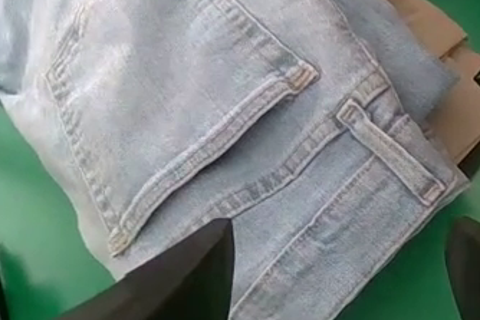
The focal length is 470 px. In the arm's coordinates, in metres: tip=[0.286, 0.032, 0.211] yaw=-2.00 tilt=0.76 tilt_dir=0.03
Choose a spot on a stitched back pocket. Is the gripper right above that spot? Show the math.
Stitched back pocket: at (180, 82)
Where the gripper would land: (451, 286)
Gap right in the image ~ -0.126 m
Gap up in the image ~ 0.110 m
Image right, in the arm's axes = (cos(yaw), sin(yaw)) = (cos(-2.00), sin(-2.00)) = (-0.416, -0.909)
Image up, in the arm's axes = (-sin(yaw), cos(yaw)) = (0.909, -0.416)
Move = gap right * image right + gap up * image up = -0.126 * (-0.416, -0.909) + 0.110 * (0.909, -0.416) = (0.152, 0.069) m
Target = tip + move = (0.286, 0.032) + (0.152, 0.069) = (0.438, 0.101) m
Distance to move = sqrt(0.152**2 + 0.069**2) = 0.167 m
Lined up (within 0.02 m)? 0.167 >= 0.02, so no
